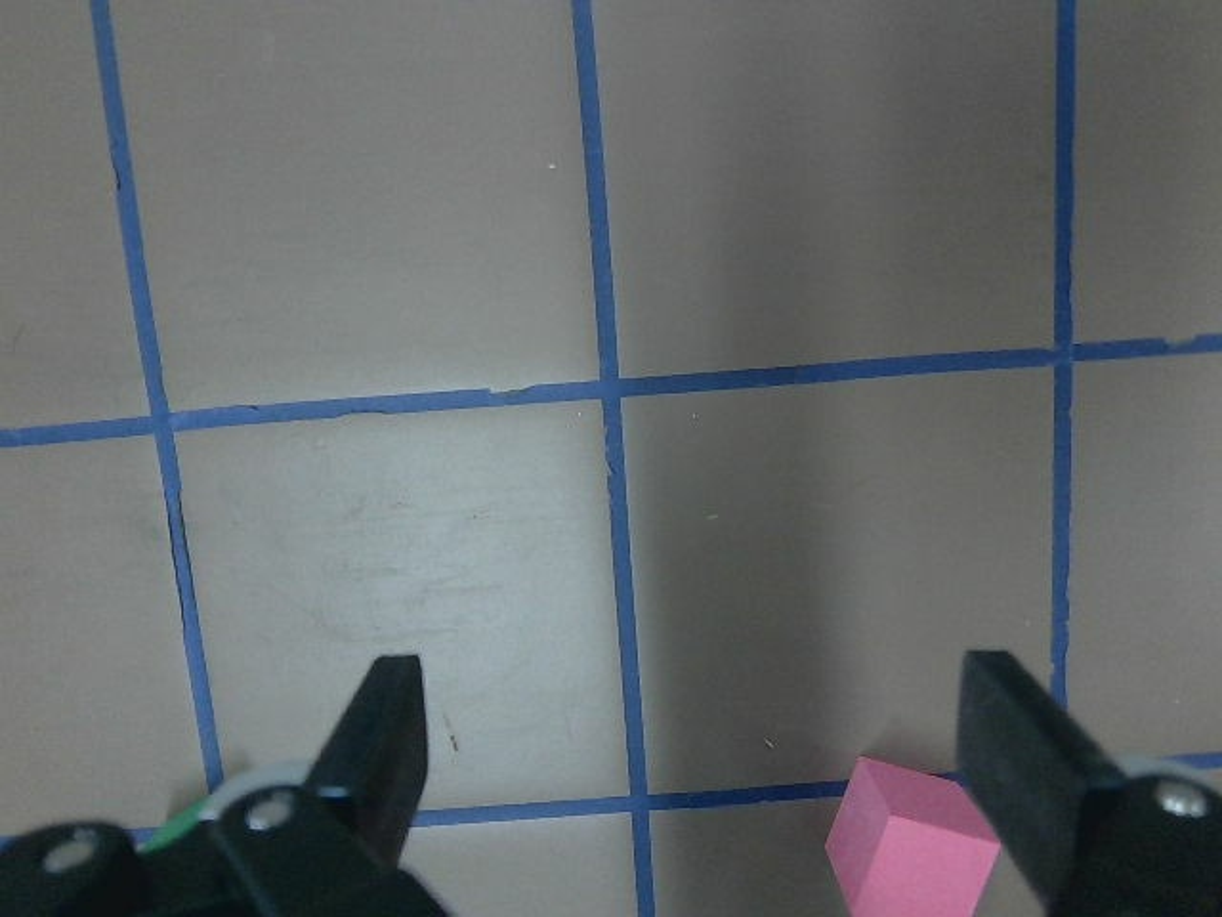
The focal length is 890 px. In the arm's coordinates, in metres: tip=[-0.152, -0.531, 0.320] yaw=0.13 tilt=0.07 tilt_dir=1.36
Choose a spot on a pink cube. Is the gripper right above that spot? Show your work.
Pink cube: at (913, 851)
Where the gripper would land: (647, 446)
Offset right in the picture ≈ 0.129 m
Offset up in the picture ≈ -0.200 m
Picture right, in the arm's axes = (cos(yaw), sin(yaw)) = (cos(0.13), sin(0.13)) = (0.992, 0.130)
Picture up, in the arm's axes = (-sin(yaw), cos(yaw)) = (-0.130, 0.992)
Move = offset right * picture right + offset up * picture up = 0.129 * (0.992, 0.130) + (-0.200) * (-0.130, 0.992) = (0.154, -0.182) m
Target = tip + move = (-0.152, -0.531) + (0.154, -0.182) = (0.002, -0.713) m
Distance to move = sqrt(0.154^2 + (-0.182)^2) = 0.238 m
Lined up (within 0.02 m)? 0.238 >= 0.02, so no
